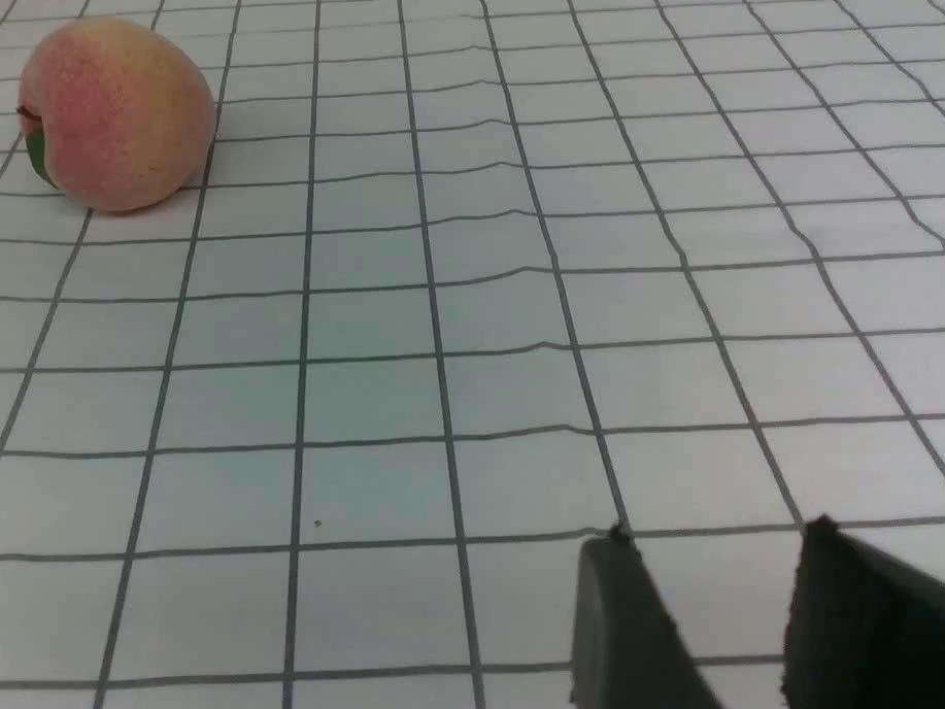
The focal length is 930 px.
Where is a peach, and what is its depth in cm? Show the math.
Pixel: (115, 113)
Endpoints: (67, 196), (162, 37)
Size in pixels = sqrt((162 - 67)^2 + (196 - 37)^2) = 185 px
Physical size: about 7.5 cm
Distance = focal length * physical size / size in pixels = 930 * 7.5 / 185 = 37.7 cm
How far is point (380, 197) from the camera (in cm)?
40.3
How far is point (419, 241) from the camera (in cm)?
37.7
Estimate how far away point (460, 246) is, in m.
0.373
